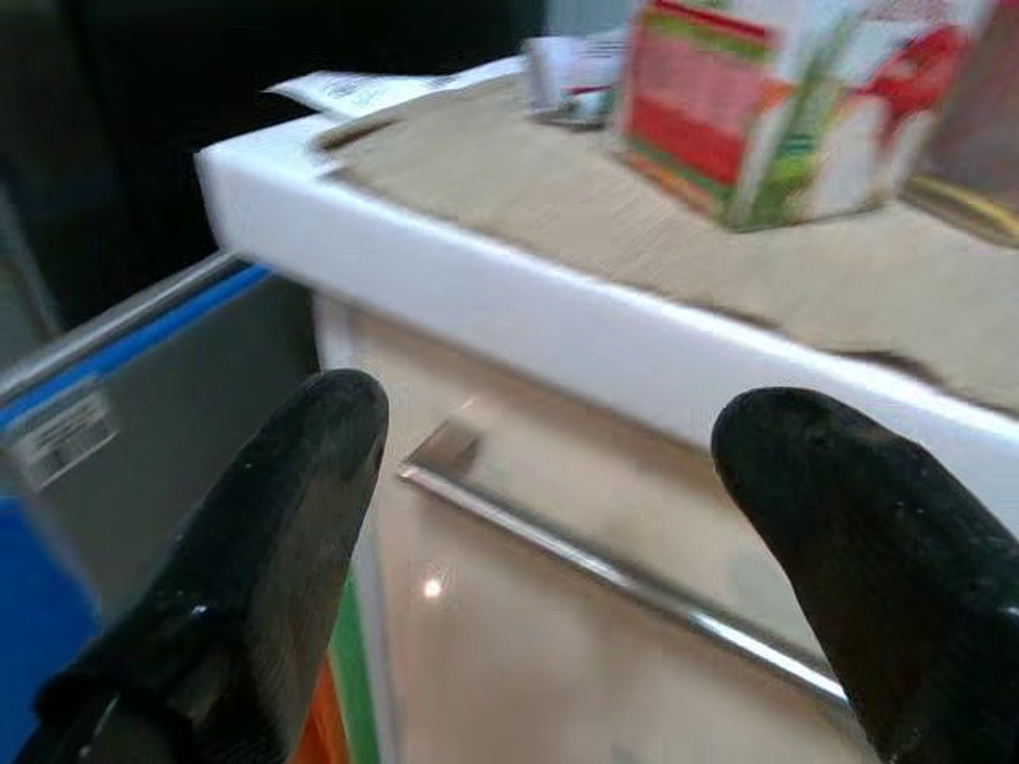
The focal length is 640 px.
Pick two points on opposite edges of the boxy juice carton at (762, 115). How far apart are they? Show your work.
Actual span ~ 9.1 cm
Endpoints: (618, 115), (935, 115)
Span in pixels = 935 - 618 = 317 px
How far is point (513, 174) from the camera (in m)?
0.205
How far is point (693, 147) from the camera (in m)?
0.187
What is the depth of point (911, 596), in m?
0.063
